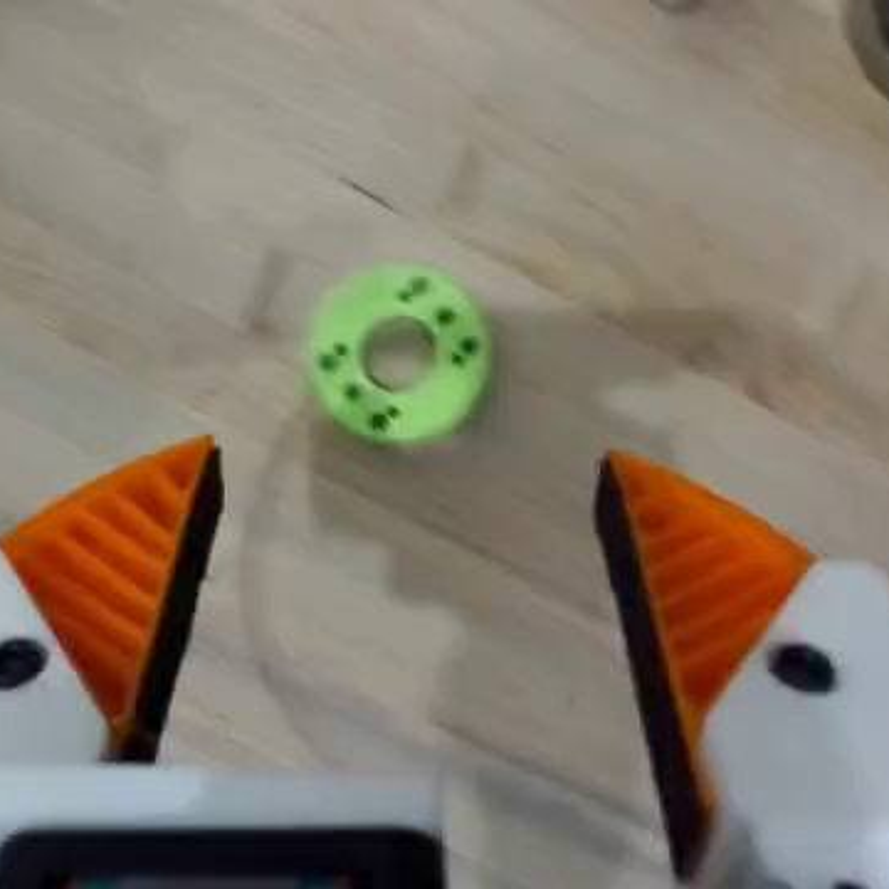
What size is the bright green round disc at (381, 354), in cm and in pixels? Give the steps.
Real size ≈ 8.8 cm
Endpoints: (307, 354), (490, 354)
Size in pixels = 490 - 307 = 183 px
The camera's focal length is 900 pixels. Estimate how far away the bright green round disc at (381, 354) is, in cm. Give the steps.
Depth = focal length * real size / size in pixels = 900 * 8.8 / 183 = 43.3 cm
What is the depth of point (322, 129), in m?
0.448
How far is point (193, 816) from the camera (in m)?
0.115
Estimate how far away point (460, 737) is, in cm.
47.2
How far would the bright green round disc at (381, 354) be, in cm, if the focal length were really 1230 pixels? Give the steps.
Depth = focal length * real size / size in pixels = 1230 * 8.8 / 183 = 59.1 cm
